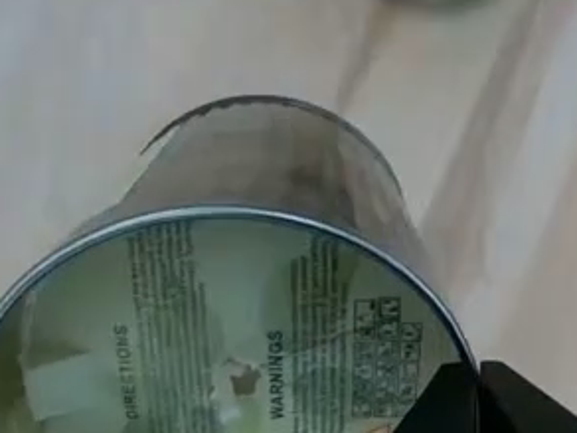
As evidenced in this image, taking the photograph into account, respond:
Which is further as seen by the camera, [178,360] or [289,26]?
[289,26]

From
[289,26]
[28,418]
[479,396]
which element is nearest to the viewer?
[479,396]

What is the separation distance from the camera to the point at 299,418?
11.3 centimetres

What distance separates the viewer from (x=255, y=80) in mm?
226

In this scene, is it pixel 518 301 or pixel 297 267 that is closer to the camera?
pixel 297 267

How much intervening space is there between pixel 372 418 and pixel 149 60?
15.1cm

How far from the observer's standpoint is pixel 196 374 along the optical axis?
4.50 inches

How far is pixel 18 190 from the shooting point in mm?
214

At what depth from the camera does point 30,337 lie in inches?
4.25

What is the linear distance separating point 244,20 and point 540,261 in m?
0.14

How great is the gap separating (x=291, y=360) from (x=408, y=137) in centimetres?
13.9

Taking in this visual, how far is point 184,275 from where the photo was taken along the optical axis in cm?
11.1

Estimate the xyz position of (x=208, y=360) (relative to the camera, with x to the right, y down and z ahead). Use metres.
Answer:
(-0.014, 0.025, 0.114)

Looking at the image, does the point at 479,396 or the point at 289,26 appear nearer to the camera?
the point at 479,396

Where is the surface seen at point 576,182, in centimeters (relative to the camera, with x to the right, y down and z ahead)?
(11.5, -1.4, 24.4)

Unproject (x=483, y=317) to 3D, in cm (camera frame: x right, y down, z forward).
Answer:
(7.5, 3.9, 23.7)

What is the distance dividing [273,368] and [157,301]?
0.02m

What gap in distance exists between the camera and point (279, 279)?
4.37 inches

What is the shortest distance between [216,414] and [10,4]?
156mm

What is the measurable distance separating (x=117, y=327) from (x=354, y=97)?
14.3 centimetres

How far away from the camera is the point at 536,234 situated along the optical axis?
241mm

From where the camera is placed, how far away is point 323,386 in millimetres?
112

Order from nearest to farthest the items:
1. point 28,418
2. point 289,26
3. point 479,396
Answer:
point 479,396 → point 28,418 → point 289,26
